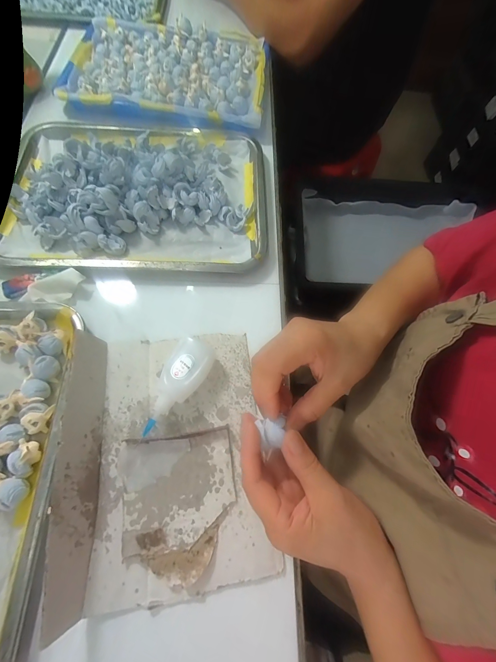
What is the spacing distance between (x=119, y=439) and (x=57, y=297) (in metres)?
0.184

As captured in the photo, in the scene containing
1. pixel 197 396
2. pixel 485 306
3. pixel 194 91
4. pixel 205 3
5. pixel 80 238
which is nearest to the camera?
pixel 485 306

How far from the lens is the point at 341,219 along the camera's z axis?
30.76 inches

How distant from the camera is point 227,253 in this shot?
39.0cm

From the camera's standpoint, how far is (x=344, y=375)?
0.235 meters

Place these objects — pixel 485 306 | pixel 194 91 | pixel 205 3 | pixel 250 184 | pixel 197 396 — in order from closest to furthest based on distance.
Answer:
1. pixel 485 306
2. pixel 197 396
3. pixel 250 184
4. pixel 194 91
5. pixel 205 3

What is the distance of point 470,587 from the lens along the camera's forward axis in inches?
6.44

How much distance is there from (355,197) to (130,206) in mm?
649

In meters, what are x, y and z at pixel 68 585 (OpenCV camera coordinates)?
(-0.136, 0.193, 0.222)

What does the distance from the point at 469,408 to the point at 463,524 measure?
0.072 meters

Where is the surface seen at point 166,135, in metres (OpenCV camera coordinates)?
(-0.127, -0.307, 0.458)

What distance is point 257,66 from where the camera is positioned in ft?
1.734

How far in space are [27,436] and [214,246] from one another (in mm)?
292

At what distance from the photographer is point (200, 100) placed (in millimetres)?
483

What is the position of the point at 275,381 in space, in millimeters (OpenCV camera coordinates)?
(20, 37, 217)

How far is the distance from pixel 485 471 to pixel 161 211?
41.4 centimetres

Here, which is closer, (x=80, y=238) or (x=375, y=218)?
(x=80, y=238)

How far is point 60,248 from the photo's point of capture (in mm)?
366

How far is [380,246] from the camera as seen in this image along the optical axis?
0.825 metres

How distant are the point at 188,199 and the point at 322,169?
24.16 inches

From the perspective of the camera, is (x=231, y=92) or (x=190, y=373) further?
(x=231, y=92)

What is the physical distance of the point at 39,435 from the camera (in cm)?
28.2

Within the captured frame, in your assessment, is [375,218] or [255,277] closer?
[255,277]
